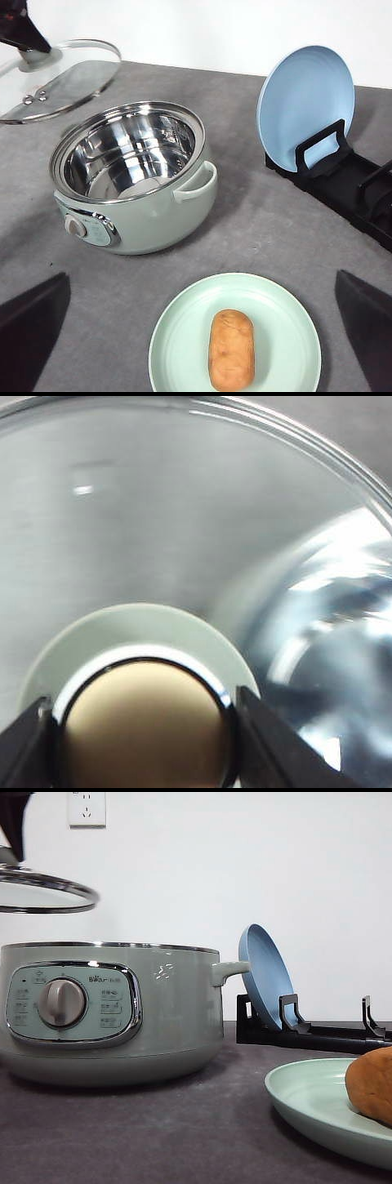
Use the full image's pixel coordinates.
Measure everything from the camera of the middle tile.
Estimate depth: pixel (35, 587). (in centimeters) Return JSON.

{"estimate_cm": 38.1}

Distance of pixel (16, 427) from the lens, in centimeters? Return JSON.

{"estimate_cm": 17.1}

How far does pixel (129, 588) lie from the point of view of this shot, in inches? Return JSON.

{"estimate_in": 15.3}

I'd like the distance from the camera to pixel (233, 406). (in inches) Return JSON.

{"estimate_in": 7.0}

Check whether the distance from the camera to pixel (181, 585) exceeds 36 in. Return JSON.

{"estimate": false}

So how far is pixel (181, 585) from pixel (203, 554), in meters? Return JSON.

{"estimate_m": 0.032}

